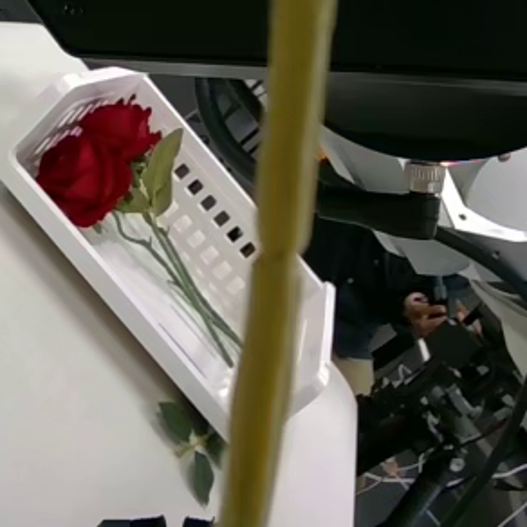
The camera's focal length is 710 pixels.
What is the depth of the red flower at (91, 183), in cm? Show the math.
Real size ≈ 8.5 cm
Edges: (54, 146), (114, 206)
Size in pixels = √((114 − 54)² + (206 − 146)²) = 85 px
Distance = focal length × real size ÷ size in pixels = 710 × 8.5 ÷ 85 = 71.0 cm
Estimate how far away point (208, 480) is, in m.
0.610
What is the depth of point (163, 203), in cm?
76.0
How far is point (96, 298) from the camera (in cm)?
66.8
